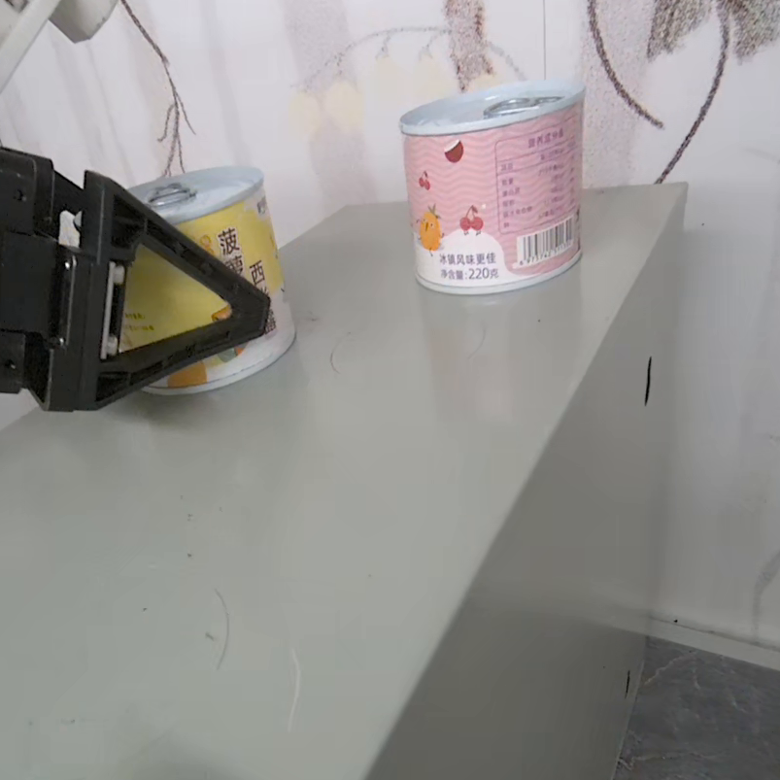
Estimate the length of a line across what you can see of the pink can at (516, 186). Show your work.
Physical span ≈ 7.0 cm
Opposite edges: (407, 196), (581, 181)
Span in pixels = √((581 − 407)² + (196 − 181)²) = 175 px
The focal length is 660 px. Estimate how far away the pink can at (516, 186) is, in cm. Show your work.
Distance from the camera = focal length × physical span / span in pixels = 660 × 7.0 / 175 = 26.4 cm
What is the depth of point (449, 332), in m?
0.260
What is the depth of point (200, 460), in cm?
22.0
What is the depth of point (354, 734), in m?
0.126
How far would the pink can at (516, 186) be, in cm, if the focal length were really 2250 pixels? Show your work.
Distance from the camera = focal length × physical span / span in pixels = 2250 × 7.0 / 175 = 90.0 cm
